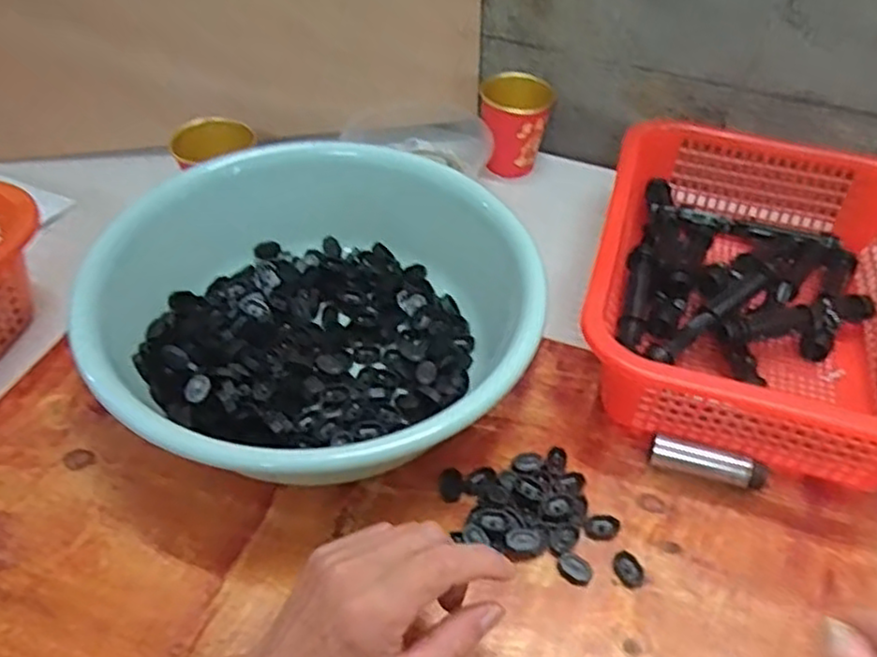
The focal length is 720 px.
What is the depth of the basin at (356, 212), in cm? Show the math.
Opposite edges: (68, 313), (546, 313)
True size ≈ 33.5 cm
Size in the image = 546 - 68 = 478 px
Distance = focal length · true size / size in the image = 720 · 33.5 / 478 = 50.5 cm
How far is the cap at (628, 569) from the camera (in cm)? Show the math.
Opposite edges: (616, 553), (640, 586)
True size ≈ 2.5 cm
Size in the image = √((640 - 616)² + (586 - 553)²) = 41 px
Distance = focal length · true size / size in the image = 720 · 2.5 / 41 = 43.9 cm
